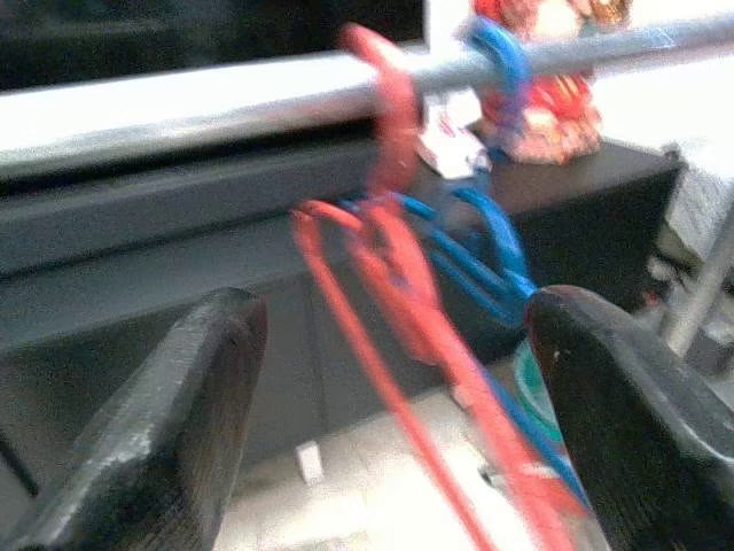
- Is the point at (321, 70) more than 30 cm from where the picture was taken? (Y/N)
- N
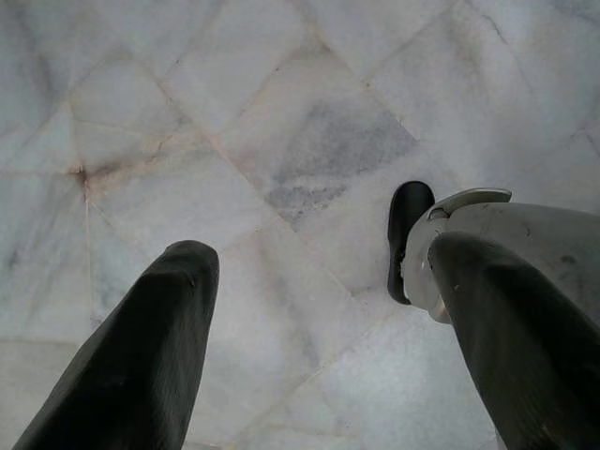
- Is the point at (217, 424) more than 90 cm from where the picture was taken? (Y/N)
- N
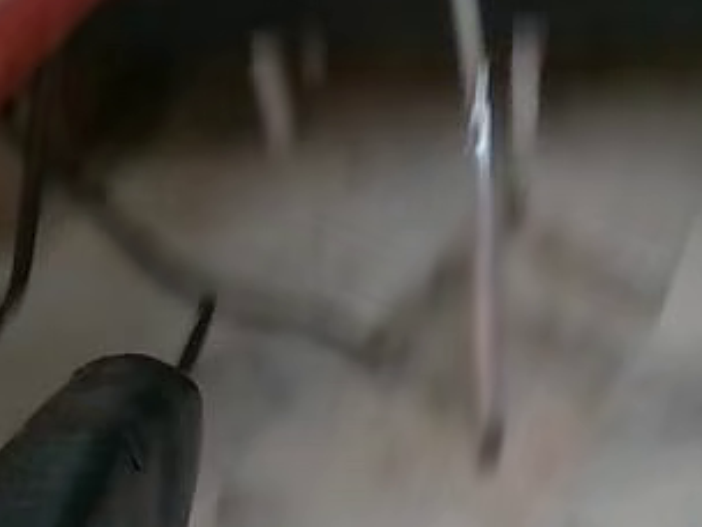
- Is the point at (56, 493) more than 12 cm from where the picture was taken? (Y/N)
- N
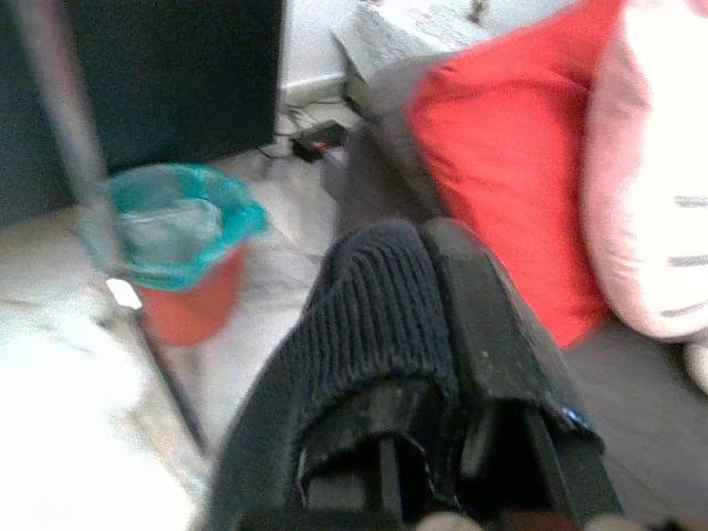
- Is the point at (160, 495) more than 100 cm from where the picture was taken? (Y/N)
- N
